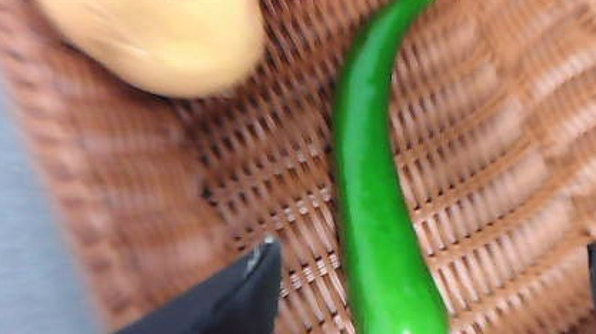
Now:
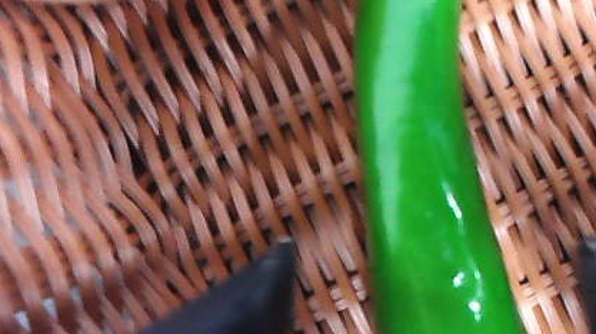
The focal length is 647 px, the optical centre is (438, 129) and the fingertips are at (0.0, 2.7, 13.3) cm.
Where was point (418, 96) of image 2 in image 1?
[368, 139]
